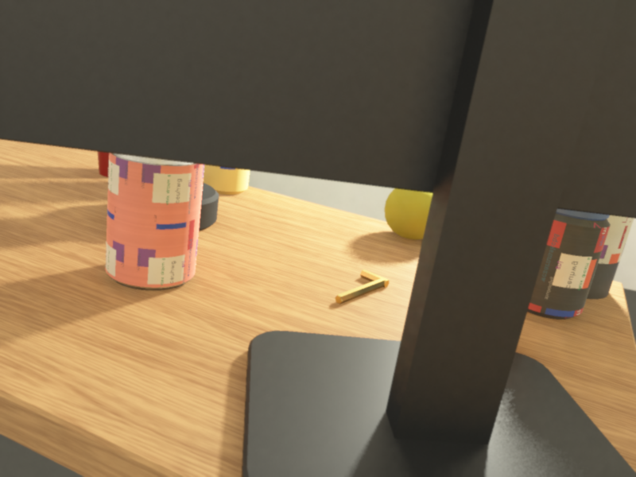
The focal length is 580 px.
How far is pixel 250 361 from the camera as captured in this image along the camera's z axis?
0.375 meters

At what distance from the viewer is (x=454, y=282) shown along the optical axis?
0.959 ft

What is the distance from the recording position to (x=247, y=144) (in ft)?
0.940

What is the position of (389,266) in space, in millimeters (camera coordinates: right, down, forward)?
(75, 29, 607)

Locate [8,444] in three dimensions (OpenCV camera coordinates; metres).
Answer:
(-0.818, 0.545, 1.537)

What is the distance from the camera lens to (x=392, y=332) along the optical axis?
464 mm

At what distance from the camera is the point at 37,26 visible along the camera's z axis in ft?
0.856

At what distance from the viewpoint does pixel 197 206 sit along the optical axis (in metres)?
0.474

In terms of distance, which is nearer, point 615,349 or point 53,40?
point 53,40

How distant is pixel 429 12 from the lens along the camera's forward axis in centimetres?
27.4

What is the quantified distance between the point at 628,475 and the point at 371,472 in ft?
0.485

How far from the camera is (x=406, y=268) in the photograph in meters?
0.609

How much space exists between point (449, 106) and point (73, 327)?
0.288 meters

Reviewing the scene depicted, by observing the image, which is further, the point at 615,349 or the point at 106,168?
the point at 106,168

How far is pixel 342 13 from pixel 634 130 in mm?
164

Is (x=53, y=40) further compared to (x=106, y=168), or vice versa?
(x=106, y=168)
